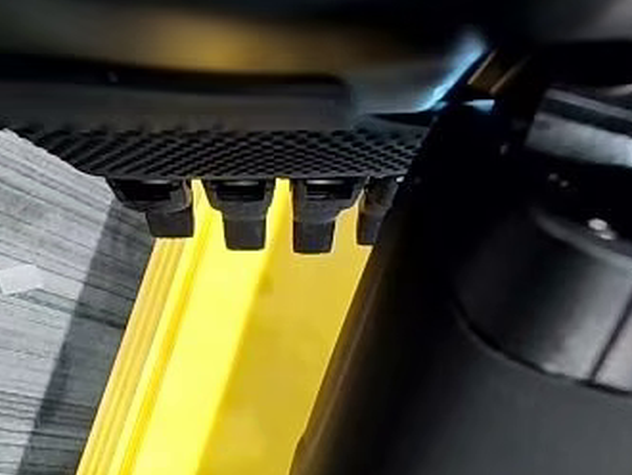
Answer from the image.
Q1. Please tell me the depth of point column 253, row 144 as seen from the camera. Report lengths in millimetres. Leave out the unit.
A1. 77

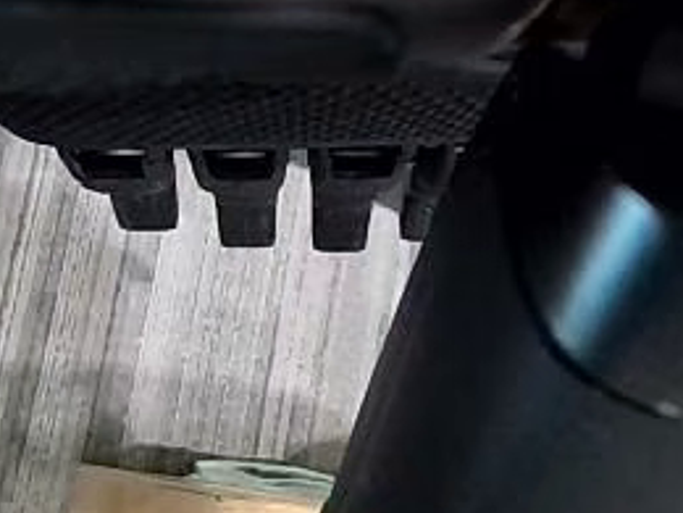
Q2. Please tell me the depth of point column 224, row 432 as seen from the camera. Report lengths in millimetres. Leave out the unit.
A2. 556

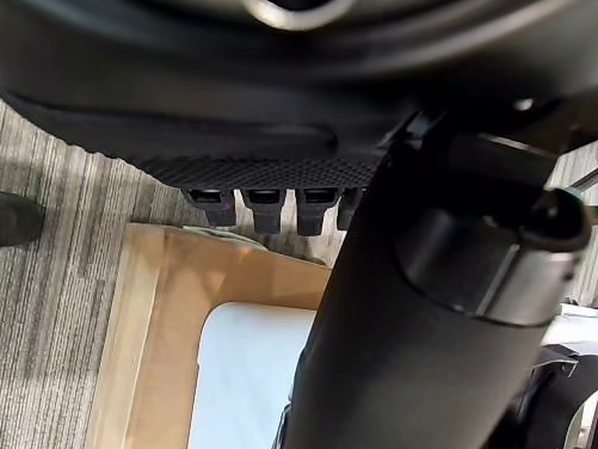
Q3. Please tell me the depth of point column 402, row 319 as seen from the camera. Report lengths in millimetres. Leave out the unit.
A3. 66

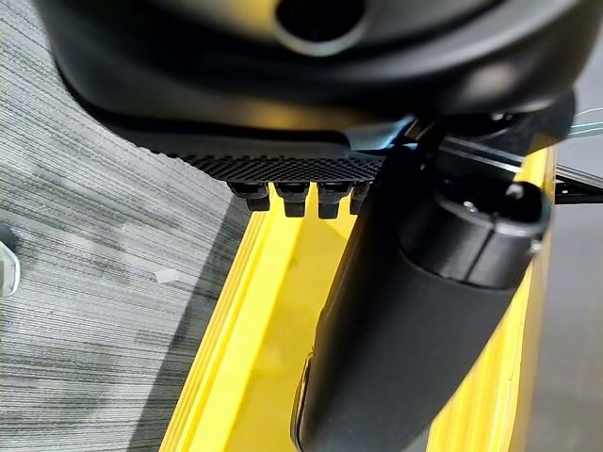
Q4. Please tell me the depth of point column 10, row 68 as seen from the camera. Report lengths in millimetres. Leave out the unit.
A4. 415

